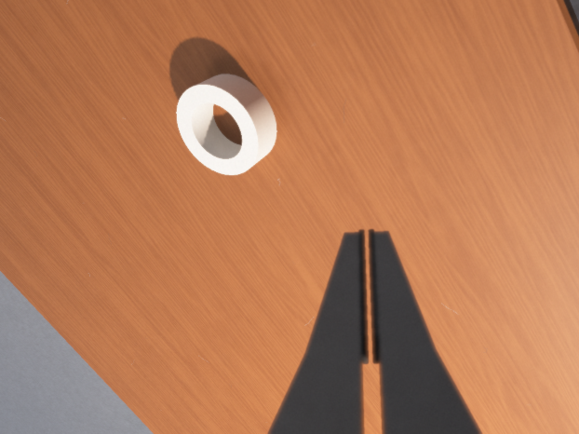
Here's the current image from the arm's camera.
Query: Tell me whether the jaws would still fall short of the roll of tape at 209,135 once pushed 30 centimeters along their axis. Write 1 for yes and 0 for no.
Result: 0
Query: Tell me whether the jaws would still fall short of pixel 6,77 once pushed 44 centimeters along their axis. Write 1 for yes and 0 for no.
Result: 0
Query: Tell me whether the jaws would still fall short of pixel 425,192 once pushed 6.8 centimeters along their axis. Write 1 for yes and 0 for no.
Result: 1
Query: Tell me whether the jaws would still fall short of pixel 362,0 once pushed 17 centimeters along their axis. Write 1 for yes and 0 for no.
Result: 0
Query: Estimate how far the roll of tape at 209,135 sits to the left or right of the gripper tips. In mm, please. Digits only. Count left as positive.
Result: +85
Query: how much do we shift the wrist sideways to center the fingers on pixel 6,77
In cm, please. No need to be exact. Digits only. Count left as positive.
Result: +24
